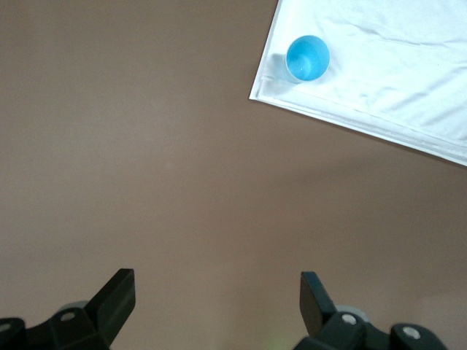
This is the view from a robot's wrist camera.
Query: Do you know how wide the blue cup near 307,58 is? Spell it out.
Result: Three inches
